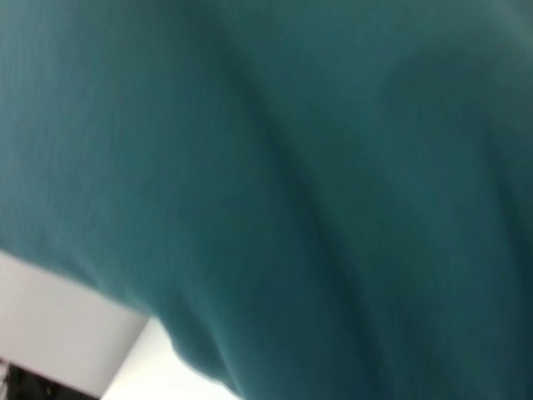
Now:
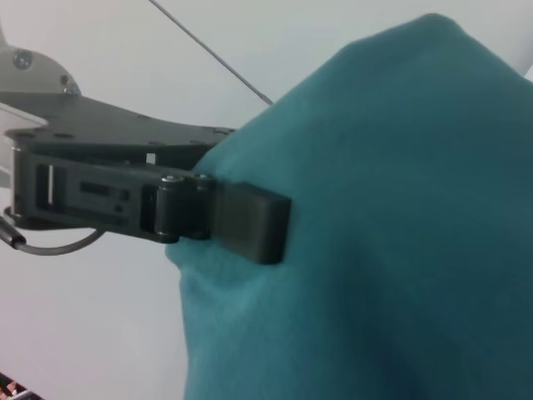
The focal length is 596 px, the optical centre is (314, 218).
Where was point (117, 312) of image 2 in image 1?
out of view
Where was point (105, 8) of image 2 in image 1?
out of view
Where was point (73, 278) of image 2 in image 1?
out of view
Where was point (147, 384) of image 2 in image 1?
[19, 288]
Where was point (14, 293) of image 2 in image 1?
out of view
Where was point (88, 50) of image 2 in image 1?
out of view
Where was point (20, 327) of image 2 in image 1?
out of view
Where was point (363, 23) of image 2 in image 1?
out of view
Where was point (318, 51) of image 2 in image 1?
out of view
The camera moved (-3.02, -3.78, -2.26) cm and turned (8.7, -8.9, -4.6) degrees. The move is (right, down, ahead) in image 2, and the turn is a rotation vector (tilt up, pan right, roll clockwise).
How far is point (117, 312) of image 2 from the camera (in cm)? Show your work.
Match in image 1: out of view, so can't triangulate
Depth by eye ≈ 67.3 cm
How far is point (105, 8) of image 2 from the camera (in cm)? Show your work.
Match in image 1: out of view, so can't triangulate
Depth by eye ≈ 63.5 cm
